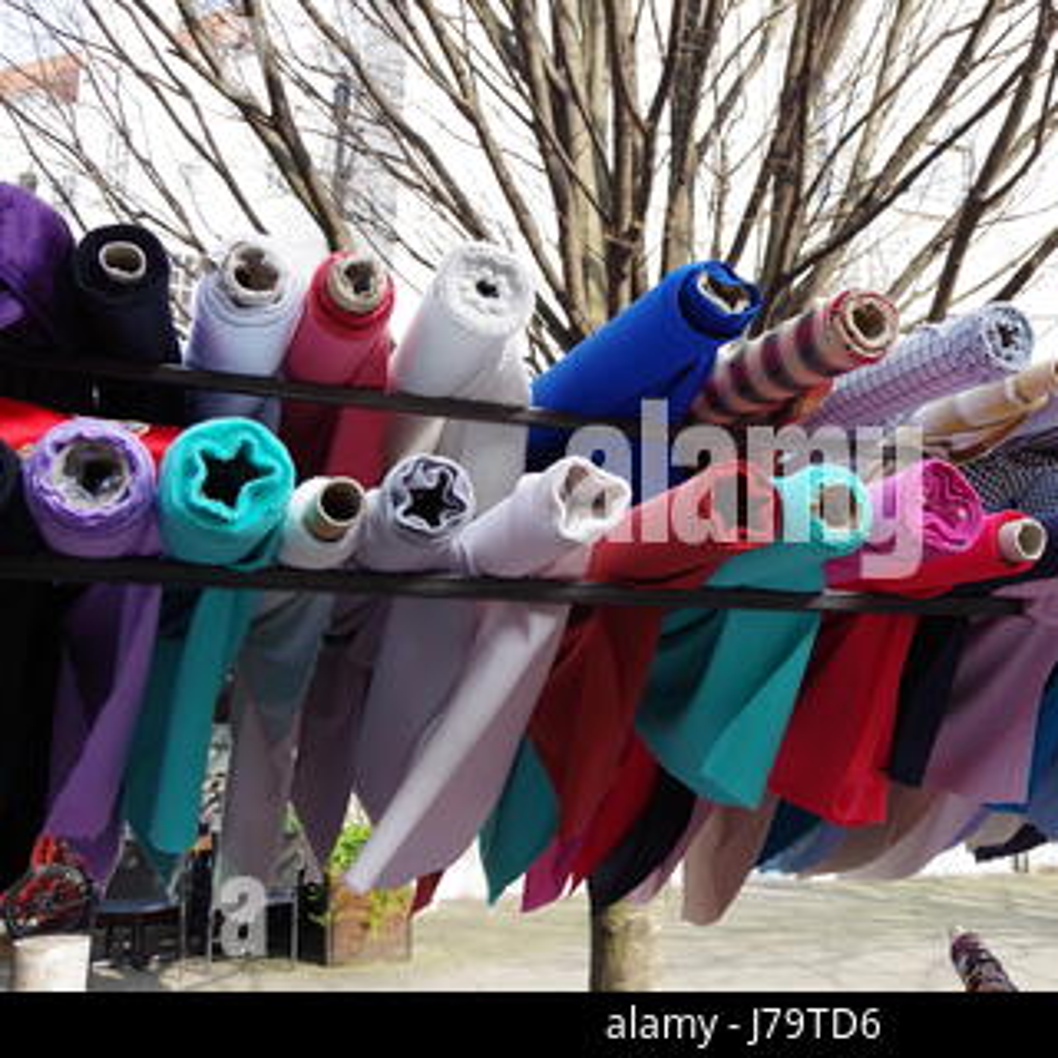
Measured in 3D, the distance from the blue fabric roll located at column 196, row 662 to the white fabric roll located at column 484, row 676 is 0.3 m.
